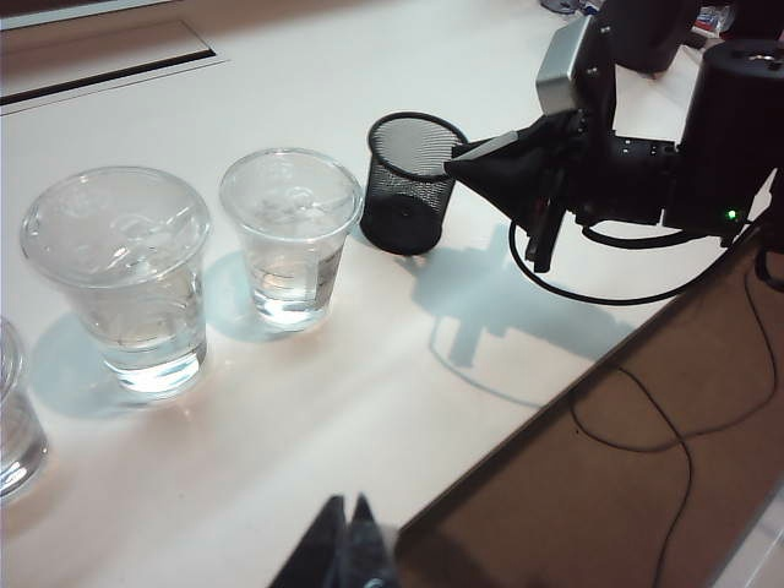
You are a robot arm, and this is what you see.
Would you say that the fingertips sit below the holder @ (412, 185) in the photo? Yes.
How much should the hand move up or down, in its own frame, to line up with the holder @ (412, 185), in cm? Move the gripper 6.6cm down.
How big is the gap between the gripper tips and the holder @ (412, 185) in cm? That's about 39.6cm.
